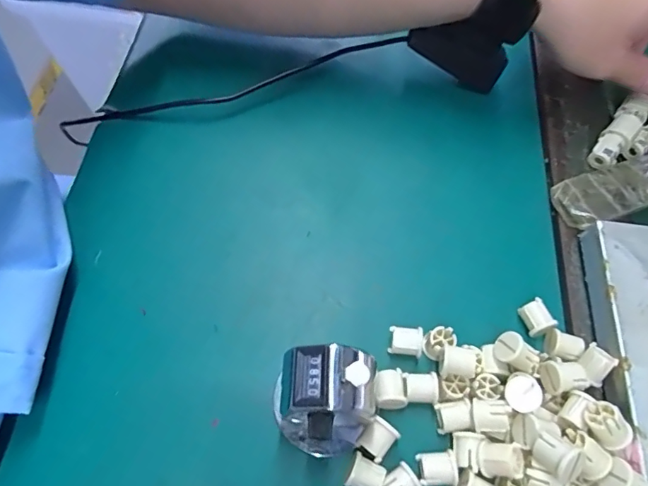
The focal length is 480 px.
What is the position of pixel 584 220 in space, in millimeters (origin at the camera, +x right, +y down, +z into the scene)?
(158, -14, 289)

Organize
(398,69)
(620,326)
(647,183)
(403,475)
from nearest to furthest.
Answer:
1. (403,475)
2. (620,326)
3. (647,183)
4. (398,69)

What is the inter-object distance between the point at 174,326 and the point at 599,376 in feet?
0.74

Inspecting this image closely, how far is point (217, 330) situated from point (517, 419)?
0.524 ft

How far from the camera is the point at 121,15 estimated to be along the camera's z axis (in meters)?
0.89

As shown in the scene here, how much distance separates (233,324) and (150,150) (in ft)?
0.45

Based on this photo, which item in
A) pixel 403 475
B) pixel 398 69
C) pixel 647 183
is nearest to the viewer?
pixel 403 475

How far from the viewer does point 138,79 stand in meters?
0.37

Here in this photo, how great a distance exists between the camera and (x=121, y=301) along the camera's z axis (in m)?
0.27

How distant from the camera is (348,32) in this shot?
1.106 feet

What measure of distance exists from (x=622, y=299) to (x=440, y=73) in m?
0.19

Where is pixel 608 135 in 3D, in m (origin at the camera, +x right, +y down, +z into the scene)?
(0.189, -0.071, 0.318)

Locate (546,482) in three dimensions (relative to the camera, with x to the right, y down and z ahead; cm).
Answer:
(9.7, 10.5, 20.8)

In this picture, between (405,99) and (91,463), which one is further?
(405,99)

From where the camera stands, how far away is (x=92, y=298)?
0.27m

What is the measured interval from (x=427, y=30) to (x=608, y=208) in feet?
0.54

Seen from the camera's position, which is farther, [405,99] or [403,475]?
[405,99]

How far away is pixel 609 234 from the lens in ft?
0.90

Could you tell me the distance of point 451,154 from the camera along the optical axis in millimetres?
343

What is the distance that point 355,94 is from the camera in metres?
0.36

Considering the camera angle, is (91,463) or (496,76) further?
(496,76)

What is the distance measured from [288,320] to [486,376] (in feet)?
0.35

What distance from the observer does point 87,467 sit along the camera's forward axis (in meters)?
0.23
